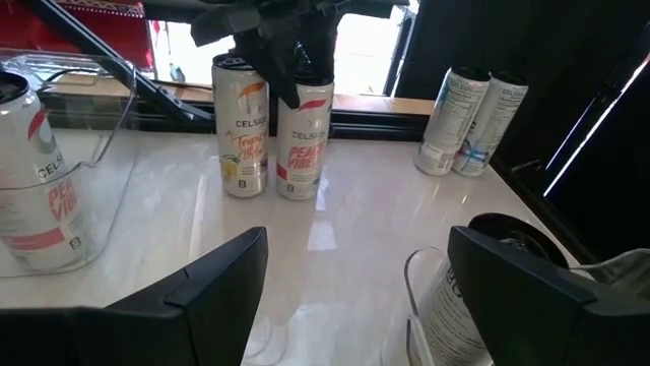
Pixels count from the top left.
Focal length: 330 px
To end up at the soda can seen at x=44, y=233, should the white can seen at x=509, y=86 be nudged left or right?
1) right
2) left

2

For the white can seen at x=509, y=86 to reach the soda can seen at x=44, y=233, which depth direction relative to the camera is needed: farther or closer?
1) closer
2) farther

1

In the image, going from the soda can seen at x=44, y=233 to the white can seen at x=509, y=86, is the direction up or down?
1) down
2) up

2

